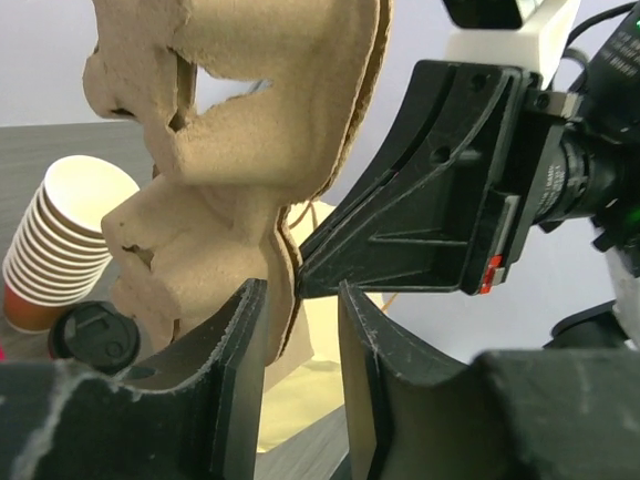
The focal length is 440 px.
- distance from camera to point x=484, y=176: 189 mm
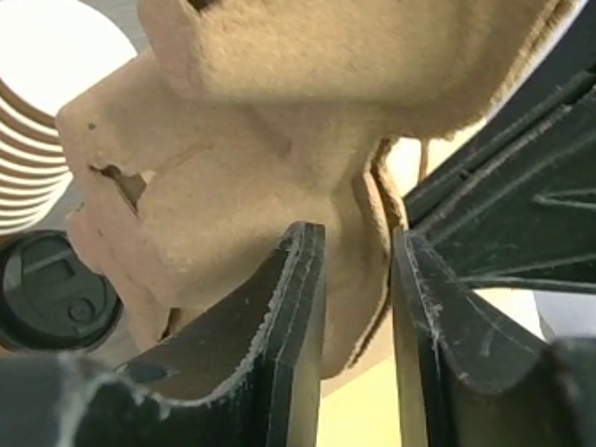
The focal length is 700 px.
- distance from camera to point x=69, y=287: 461 mm
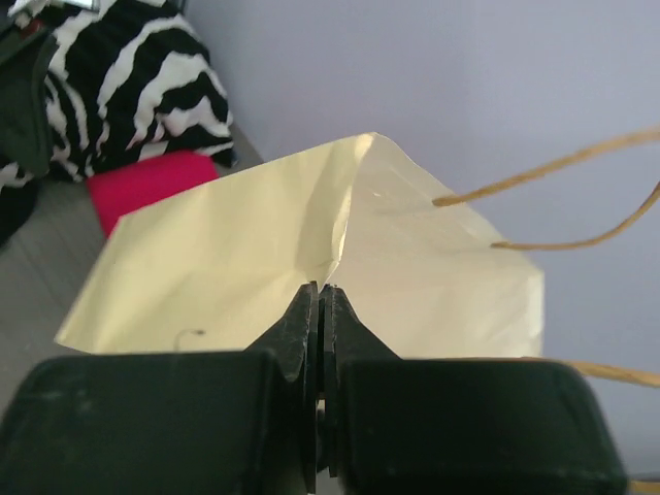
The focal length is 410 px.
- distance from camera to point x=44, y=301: 549 mm
